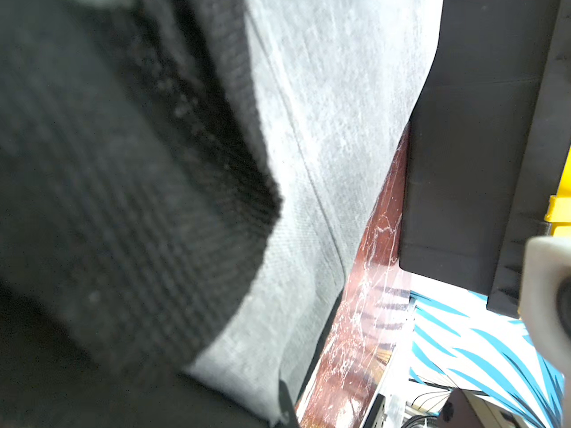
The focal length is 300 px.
camera to point <463, 227> distance pls
Roughly is fine.

34 cm.

Distance from camera to point <551, 190>: does it exceed 20 cm?

Yep.

Which object, point <502, 168> or point <324, 356>, has more distance to the camera?

Probably point <502, 168>.

Check the photo: how much farther is point <549, 401> than point <520, 51>? Roughly is fine.

Around 25 cm deeper.

Q: distance between point <549, 401> and point <520, 51>? Roughly is fine.

About 54 cm apart.

For this image, determine the depth of point <311, 418>. Roughly is fine.

I'd estimate 24 cm.

Work out how far point <463, 227> is from point <311, 418>. Roughly is fine.

Somewhere around 24 cm.

